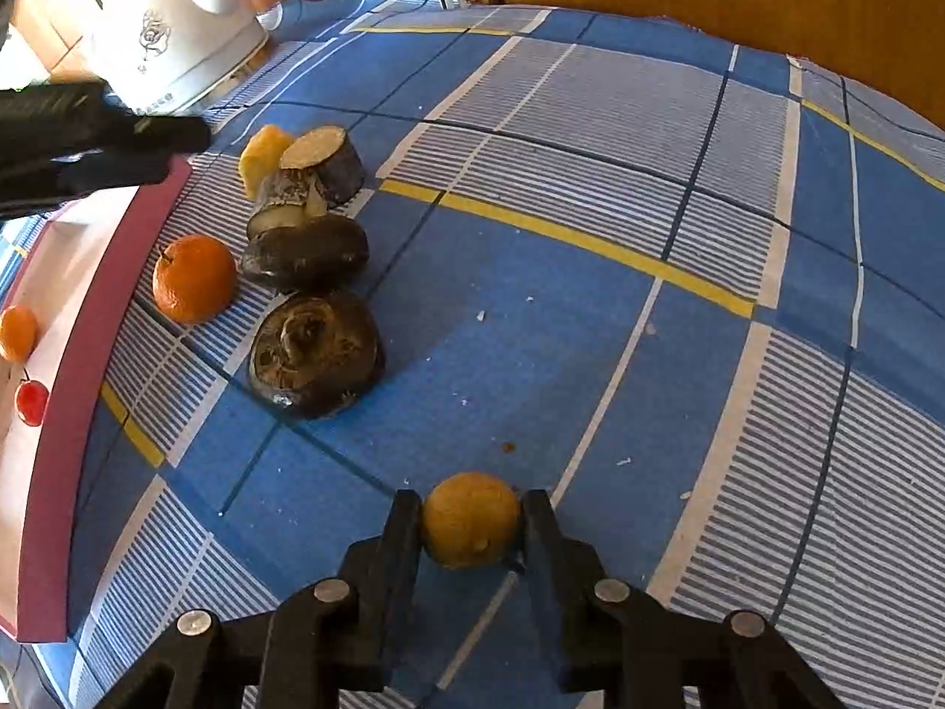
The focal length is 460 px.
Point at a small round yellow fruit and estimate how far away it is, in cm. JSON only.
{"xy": [471, 520], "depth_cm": 10.8}
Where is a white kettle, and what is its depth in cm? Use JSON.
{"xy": [174, 54], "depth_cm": 24.2}
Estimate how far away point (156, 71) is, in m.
0.25
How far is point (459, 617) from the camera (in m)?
0.12
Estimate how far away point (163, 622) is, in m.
0.13
